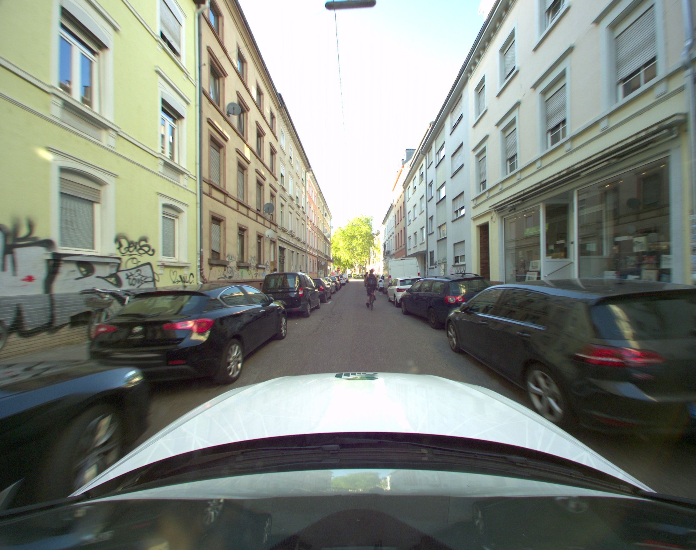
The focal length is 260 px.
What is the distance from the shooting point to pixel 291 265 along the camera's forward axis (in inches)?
945

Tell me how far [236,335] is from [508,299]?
407 centimetres

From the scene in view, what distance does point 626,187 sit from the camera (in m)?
8.03

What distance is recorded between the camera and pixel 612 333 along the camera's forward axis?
228 centimetres

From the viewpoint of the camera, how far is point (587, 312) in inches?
94.4

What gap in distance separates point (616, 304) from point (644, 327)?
0.89 ft

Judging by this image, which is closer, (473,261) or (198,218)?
(198,218)

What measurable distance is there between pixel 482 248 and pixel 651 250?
6.85 meters

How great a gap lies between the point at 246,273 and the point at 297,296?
6295mm

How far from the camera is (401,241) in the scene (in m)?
34.2

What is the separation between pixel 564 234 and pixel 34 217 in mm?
30137

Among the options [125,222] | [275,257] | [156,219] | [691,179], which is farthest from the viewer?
[275,257]

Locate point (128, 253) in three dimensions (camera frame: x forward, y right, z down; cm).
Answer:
(688, -592, -52)

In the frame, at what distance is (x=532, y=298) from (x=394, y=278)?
10995 millimetres

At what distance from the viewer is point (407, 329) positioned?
24.0 ft

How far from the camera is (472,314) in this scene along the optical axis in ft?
14.5

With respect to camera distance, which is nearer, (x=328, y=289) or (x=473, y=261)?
(x=473, y=261)

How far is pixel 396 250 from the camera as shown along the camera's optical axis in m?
38.3

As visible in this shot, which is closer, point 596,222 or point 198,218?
point 198,218

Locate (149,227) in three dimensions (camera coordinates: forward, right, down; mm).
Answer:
(7570, -5909, -1323)

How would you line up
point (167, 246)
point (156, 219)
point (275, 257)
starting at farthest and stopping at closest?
point (275, 257) → point (167, 246) → point (156, 219)

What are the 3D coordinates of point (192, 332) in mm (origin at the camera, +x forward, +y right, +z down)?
(3363, -2075, 747)

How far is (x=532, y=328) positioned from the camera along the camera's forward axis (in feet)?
9.57
